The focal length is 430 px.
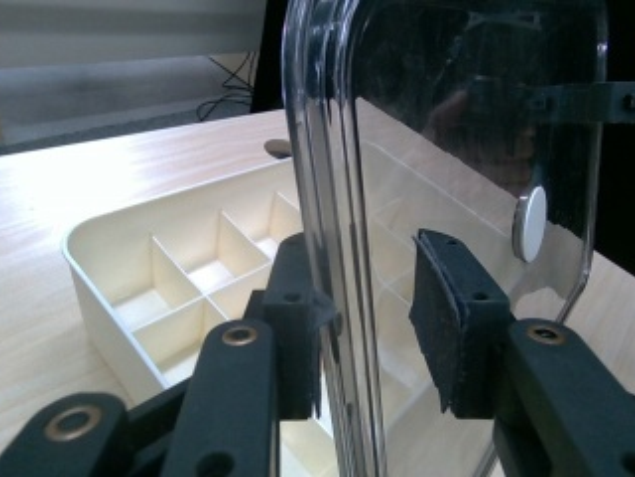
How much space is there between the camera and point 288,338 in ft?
0.25

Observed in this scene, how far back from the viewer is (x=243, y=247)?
12.79 inches

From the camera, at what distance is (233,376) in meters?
0.06

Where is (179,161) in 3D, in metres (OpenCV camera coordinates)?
(-0.142, -0.079, 0.449)

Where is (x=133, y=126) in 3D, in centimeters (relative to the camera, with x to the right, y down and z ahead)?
(-69.6, -42.6, 165.0)

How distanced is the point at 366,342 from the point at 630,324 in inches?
19.72

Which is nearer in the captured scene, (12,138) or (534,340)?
(534,340)

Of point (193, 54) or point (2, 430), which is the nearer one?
point (2, 430)

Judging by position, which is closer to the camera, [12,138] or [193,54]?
[12,138]

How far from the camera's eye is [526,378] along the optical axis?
6.1 cm

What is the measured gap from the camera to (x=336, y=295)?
0.274 ft

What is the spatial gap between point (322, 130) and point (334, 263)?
2.5cm

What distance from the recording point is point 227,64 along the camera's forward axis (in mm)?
2053

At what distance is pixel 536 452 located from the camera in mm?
65

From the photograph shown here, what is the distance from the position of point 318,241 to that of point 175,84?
6.448 feet

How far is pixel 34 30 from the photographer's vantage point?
1.24 meters

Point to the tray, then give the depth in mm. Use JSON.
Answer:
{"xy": [94, 259], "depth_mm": 269}
